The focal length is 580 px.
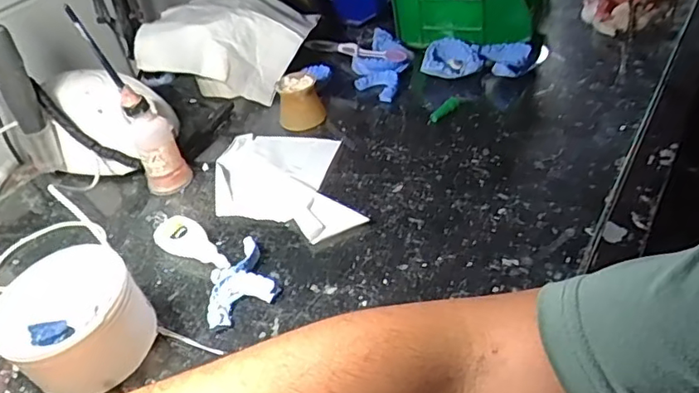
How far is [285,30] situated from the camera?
664mm

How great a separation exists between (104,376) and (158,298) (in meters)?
0.087

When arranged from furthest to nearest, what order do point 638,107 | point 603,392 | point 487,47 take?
point 487,47
point 638,107
point 603,392

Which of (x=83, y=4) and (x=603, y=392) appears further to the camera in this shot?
(x=83, y=4)

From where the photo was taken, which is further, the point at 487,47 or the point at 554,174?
the point at 487,47

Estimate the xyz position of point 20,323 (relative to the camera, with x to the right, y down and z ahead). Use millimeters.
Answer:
(-237, 92, 416)

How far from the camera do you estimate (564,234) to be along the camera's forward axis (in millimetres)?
447

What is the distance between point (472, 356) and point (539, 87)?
39.7 cm

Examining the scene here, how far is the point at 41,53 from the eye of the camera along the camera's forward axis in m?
0.672

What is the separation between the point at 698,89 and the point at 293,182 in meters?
0.405

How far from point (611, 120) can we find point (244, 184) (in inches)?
14.02

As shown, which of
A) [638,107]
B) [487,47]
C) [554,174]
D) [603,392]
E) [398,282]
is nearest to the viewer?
[603,392]

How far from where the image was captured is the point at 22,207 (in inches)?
23.46

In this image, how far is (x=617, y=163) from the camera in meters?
0.502

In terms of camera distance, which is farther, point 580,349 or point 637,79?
point 637,79

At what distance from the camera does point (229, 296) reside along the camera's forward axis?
44.7 cm

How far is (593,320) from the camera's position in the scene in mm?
273

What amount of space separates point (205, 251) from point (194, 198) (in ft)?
0.314

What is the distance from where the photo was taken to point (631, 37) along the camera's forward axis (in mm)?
662

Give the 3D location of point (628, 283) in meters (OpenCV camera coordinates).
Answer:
(0.135, 0.042, 0.280)

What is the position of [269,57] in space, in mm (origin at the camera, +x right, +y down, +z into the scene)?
(-92, -161, 670)

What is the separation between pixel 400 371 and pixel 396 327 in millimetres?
22

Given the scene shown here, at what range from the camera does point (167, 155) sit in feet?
1.812
